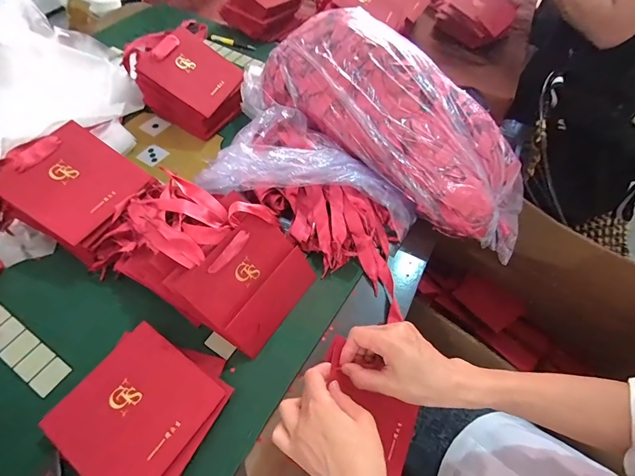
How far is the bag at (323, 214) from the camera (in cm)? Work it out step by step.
Endpoints: (198, 174), (402, 320)
Actual size ≈ 37.6 cm
Apparent size = √((402 − 198)² + (320 − 174)²) = 251 px
Focal length ≈ 330 px
Distance = focal length × actual size / apparent size = 330 × 37.6 / 251 = 49.4 cm
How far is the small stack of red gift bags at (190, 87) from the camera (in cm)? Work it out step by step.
Endpoints: (136, 38), (215, 133)
Actual size ≈ 23.0 cm
Apparent size = √((215 − 136)² + (133 − 38)²) = 124 px
Distance = focal length × actual size / apparent size = 330 × 23.0 / 124 = 61.2 cm
